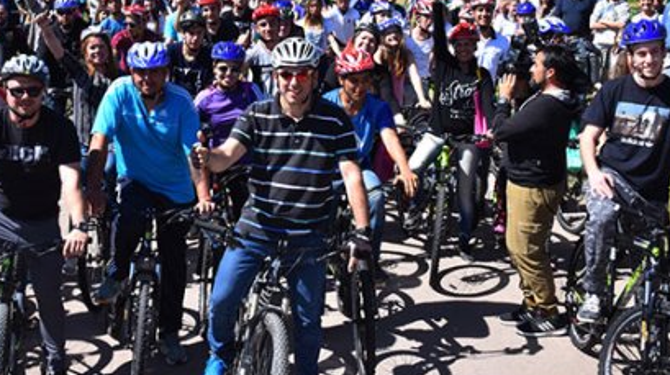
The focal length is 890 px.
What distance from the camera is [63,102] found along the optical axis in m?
8.96

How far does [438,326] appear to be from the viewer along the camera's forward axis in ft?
20.5

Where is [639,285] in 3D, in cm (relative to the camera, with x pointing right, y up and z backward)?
(162, -52, -486)

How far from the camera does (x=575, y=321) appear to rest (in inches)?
234

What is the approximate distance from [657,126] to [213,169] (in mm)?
2591

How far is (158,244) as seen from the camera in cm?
538

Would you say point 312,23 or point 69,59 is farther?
point 312,23

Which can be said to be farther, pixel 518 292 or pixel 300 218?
pixel 518 292

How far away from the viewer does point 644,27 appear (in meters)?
5.17

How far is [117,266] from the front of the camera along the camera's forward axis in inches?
212

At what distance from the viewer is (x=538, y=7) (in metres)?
15.4

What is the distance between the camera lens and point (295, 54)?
440 centimetres

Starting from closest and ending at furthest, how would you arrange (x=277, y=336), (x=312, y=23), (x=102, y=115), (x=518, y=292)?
(x=277, y=336), (x=102, y=115), (x=518, y=292), (x=312, y=23)

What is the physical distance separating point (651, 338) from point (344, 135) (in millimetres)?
1926

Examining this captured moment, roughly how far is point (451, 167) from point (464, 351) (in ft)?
6.18

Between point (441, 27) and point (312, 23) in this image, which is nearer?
point (441, 27)

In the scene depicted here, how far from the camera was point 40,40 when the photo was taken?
29.1 ft

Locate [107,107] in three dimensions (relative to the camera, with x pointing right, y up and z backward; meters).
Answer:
(-1.36, 0.48, -5.28)

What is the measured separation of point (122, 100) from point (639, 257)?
320 centimetres

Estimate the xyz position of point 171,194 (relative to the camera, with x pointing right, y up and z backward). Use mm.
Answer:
(-998, -40, -5416)

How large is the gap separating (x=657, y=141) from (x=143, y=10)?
7.36 m

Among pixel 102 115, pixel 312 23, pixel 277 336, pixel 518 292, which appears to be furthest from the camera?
pixel 312 23

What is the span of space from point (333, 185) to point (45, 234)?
1.63 metres
